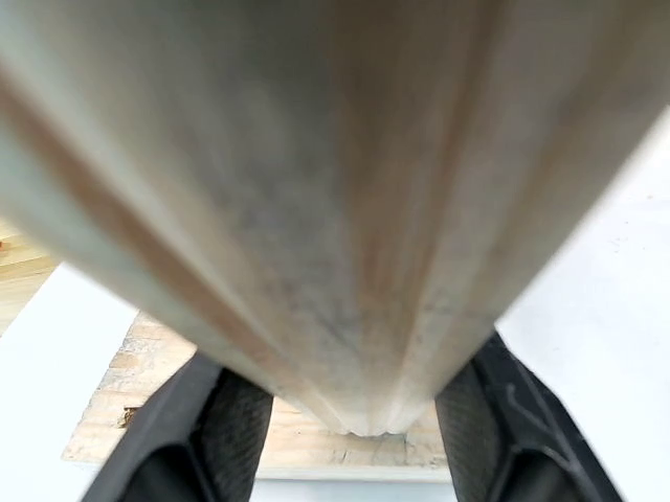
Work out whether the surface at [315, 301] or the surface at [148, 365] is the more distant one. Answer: The surface at [148, 365].
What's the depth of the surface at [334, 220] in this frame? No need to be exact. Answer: 4 cm.
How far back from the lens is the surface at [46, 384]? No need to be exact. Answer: 26 cm.
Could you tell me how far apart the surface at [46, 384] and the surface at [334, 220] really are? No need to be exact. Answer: 34 cm.
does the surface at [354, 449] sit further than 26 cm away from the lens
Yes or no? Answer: No.
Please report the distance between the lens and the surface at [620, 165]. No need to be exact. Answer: 4 cm.
